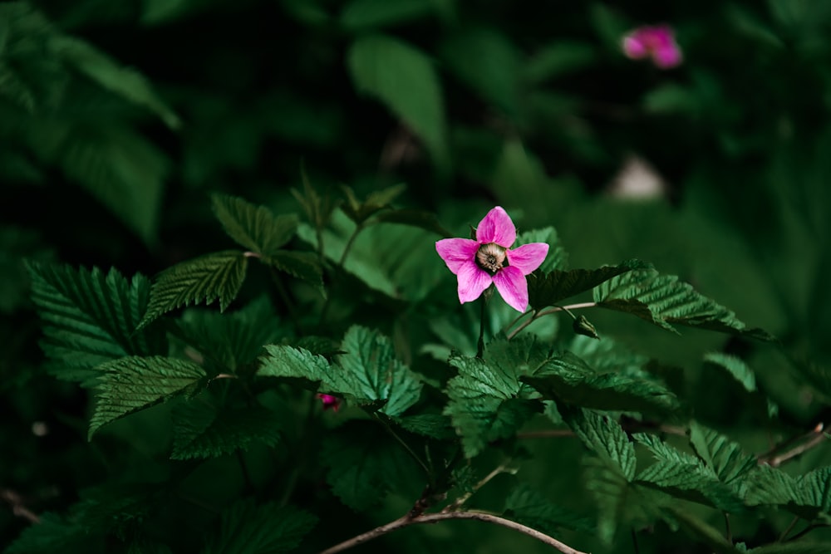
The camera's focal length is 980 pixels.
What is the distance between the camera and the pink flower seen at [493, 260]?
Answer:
32.0 centimetres
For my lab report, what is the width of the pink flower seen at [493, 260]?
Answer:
3.3 centimetres
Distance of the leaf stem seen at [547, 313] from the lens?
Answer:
33.3 centimetres
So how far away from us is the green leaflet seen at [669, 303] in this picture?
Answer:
31.3 centimetres
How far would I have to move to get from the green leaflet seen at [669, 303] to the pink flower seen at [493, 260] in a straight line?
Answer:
5.8 centimetres
